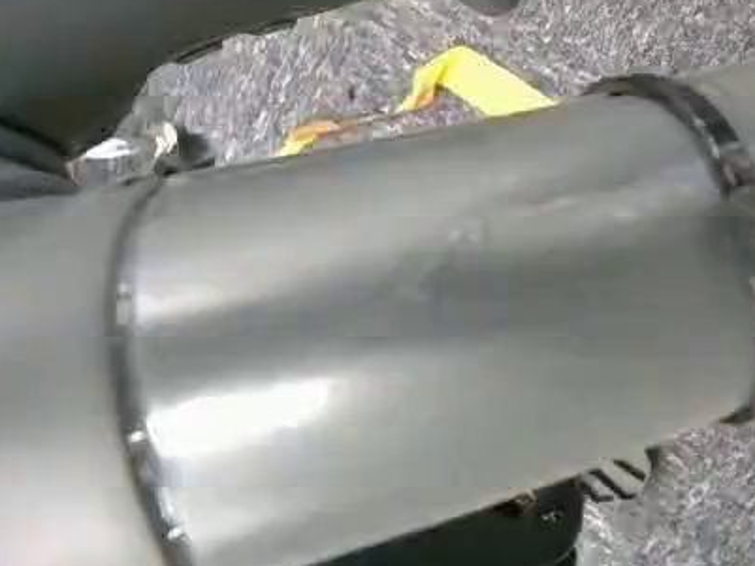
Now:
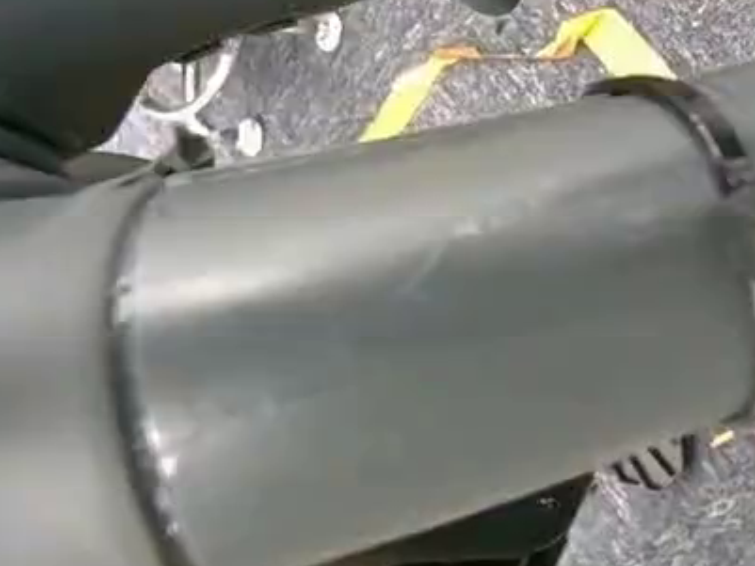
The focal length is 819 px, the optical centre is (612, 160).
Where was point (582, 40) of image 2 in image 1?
[440, 84]
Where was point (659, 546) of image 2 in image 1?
[649, 553]
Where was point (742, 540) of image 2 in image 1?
[727, 518]
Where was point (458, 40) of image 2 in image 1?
[309, 118]
